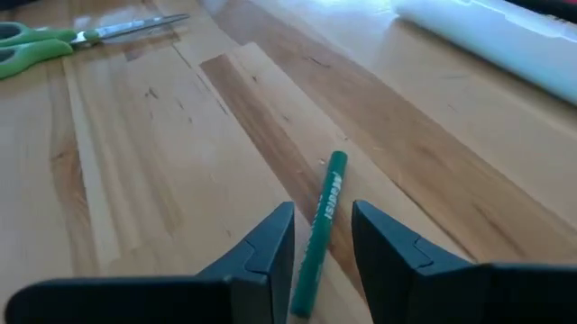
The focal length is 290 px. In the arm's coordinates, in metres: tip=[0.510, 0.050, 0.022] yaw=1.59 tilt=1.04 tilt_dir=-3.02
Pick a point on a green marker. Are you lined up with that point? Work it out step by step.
Green marker: at (321, 224)
Going straight down, the gripper lands at: (326, 232)
Error right in the image ≈ -0.002 m
Error up in the image ≈ 0.003 m
Image right, in the arm's axes = (cos(yaw), sin(yaw)) = (cos(1.59), sin(1.59)) = (-0.019, 1.000)
Image up, in the arm's axes = (-sin(yaw), cos(yaw)) = (-1.000, -0.019)
Move = error right × image right + error up × image up = -0.002 × (-0.019, 1.000) + 0.003 × (-1.000, -0.019) = (-0.003, -0.002) m
Goal = tip + move = (0.510, 0.050) + (-0.003, -0.002) = (0.507, 0.048) m
Distance to move = √((-0.003)² + (-0.002)²) = 0.004 m
Lined up (within 0.02 m)? 0.004 < 0.02, so yes
